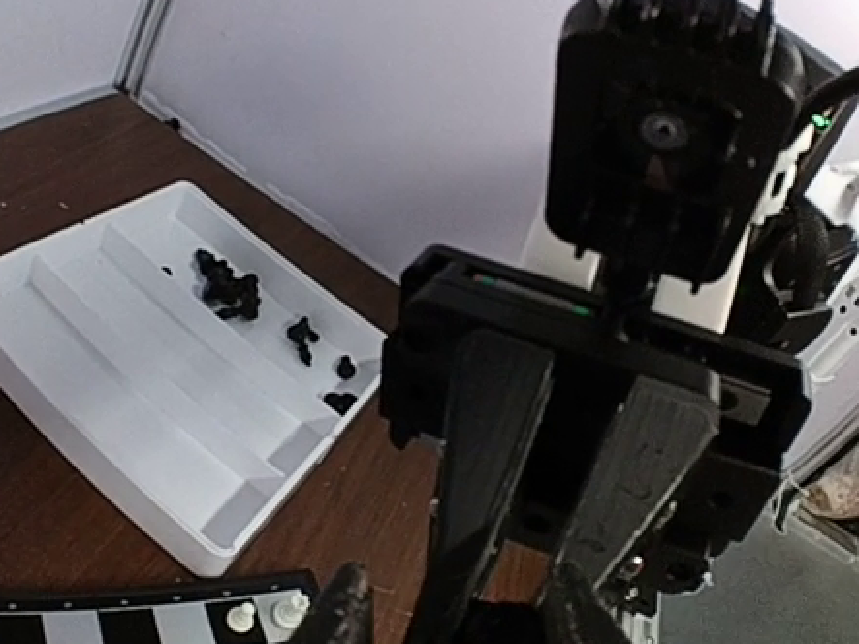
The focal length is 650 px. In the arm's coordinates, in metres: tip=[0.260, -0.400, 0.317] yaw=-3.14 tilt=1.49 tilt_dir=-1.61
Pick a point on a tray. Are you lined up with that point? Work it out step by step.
Tray: pixel (107, 361)
Where the gripper would land if lowered vertically: (442, 607)
Error right in the picture ≈ -0.140 m
Error up in the picture ≈ 0.280 m
Picture right, in the arm's axes = (cos(yaw), sin(yaw)) = (cos(-3.14), sin(-3.14)) = (-1.000, -0.002)
Picture up, in the arm's axes = (-sin(yaw), cos(yaw)) = (0.002, -1.000)
Move = error right × picture right + error up × picture up = -0.140 × (-1.000, -0.002) + 0.280 × (0.002, -1.000) = (0.141, -0.280) m
New position = tip + move = (0.260, -0.400) + (0.141, -0.280) = (0.401, -0.680) m
Distance to move = √(0.141² + (-0.280)²) = 0.313 m
Lined up (within 0.02 m)? 0.313 ≥ 0.02, so no
